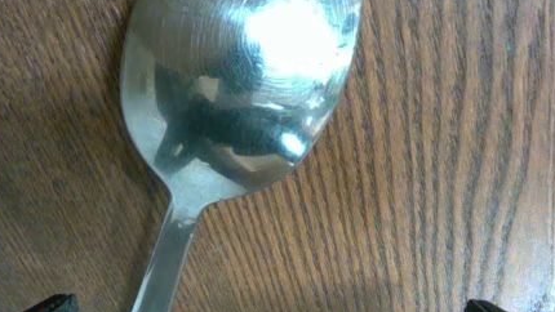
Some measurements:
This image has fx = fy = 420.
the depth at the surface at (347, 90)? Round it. 9cm
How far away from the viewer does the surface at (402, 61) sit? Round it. 9cm
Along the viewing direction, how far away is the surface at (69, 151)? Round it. 10cm
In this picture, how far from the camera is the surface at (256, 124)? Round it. 9cm
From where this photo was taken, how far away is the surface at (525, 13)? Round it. 9cm
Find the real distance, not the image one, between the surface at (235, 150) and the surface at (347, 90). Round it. 3cm
